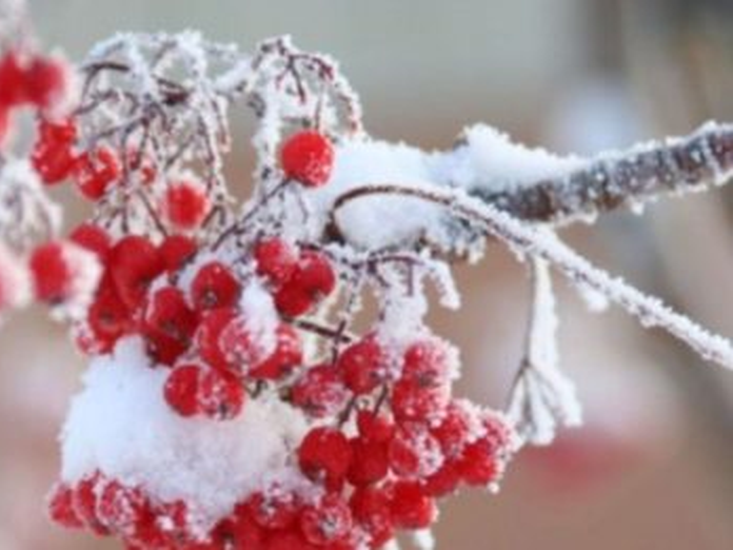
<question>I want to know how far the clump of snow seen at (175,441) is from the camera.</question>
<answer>about 51.3 centimeters</answer>
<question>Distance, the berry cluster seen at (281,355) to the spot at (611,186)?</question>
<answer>about 6.6 centimeters</answer>
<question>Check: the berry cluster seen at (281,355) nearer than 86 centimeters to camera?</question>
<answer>yes</answer>
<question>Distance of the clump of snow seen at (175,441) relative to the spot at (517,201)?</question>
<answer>about 7.3 centimeters</answer>
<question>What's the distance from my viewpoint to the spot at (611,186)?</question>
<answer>about 50.7 centimeters</answer>
